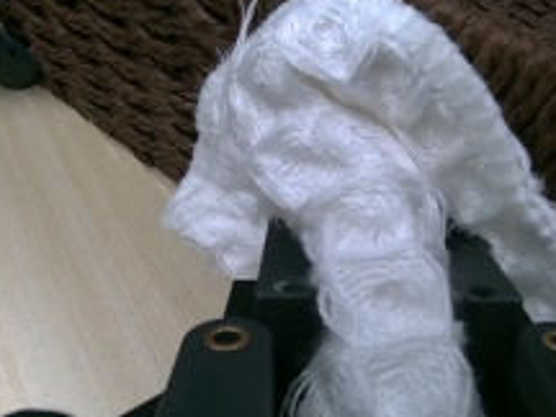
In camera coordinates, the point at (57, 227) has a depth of 20.9cm.
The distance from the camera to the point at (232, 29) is 12.0cm.
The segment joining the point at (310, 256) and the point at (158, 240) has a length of 13.2cm.
